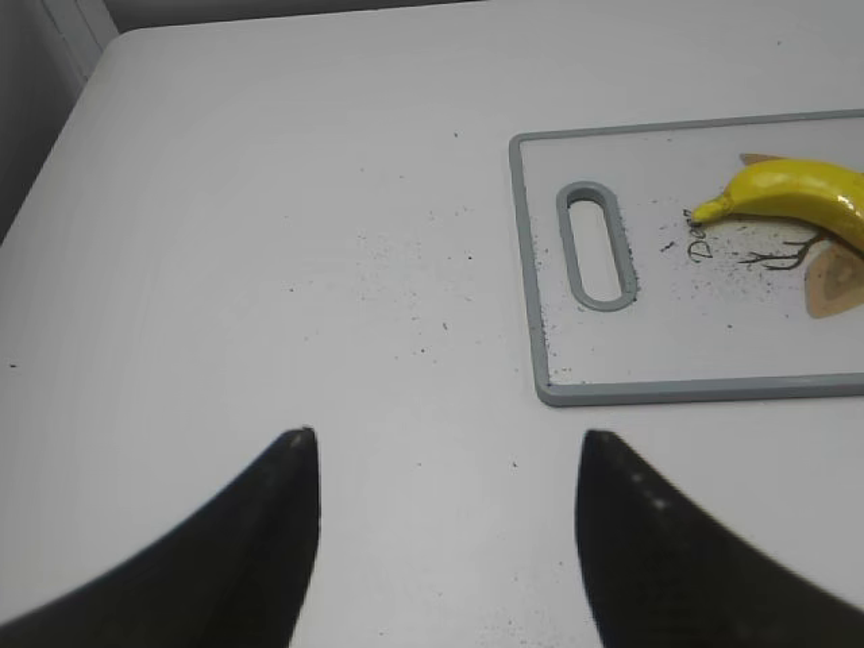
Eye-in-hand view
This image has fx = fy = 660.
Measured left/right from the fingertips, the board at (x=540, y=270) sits 63 millimeters to the right.
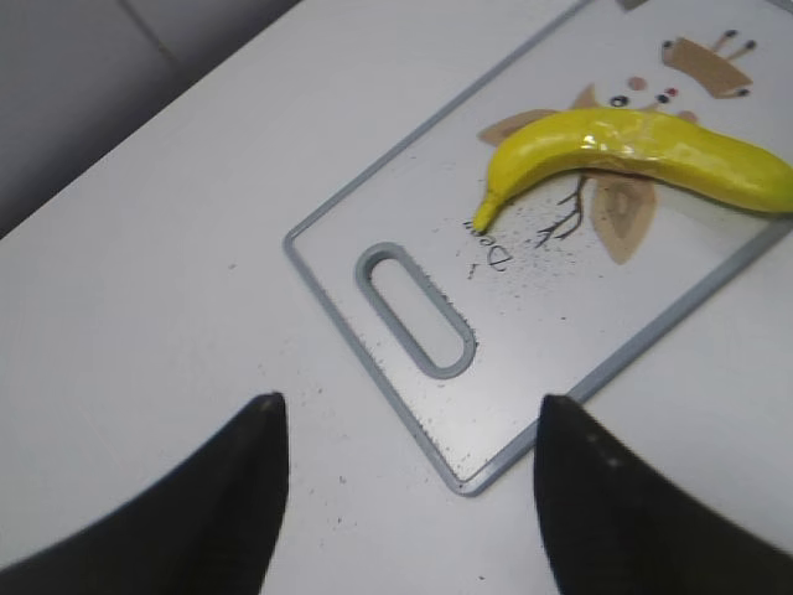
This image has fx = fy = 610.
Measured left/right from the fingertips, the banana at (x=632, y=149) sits 136 millimeters to the right.
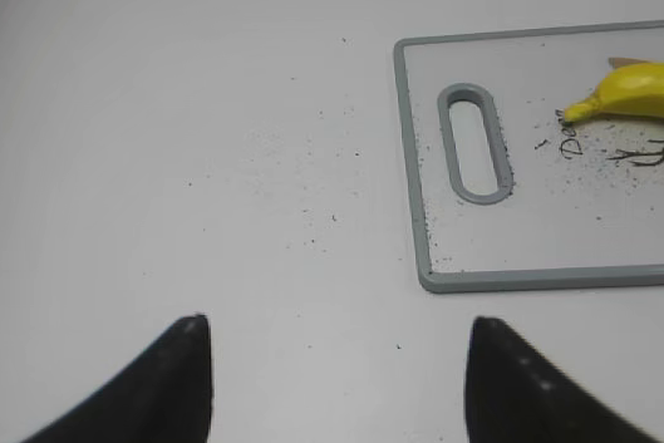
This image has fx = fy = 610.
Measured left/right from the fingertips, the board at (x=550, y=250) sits 131 millimeters to the right.
